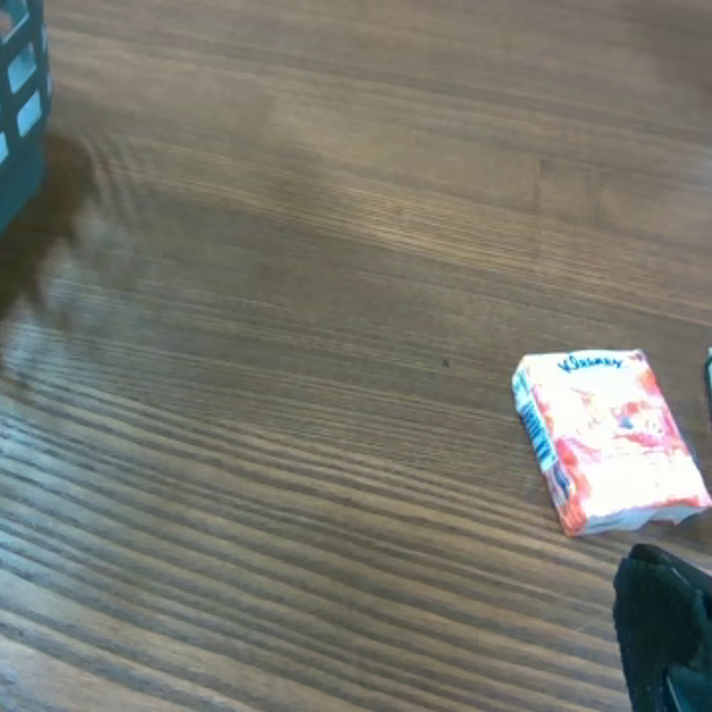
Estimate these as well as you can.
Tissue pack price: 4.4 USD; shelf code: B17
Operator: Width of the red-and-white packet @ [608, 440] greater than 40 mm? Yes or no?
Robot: Yes
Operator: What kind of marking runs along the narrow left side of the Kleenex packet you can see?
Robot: There is a barcode printed on its left side.
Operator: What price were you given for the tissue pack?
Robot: 4.4 USD
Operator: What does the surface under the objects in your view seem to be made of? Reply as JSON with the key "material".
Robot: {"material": "wood"}
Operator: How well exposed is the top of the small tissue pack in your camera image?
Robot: It is overexposed, with parts of the top washed out to bright white.
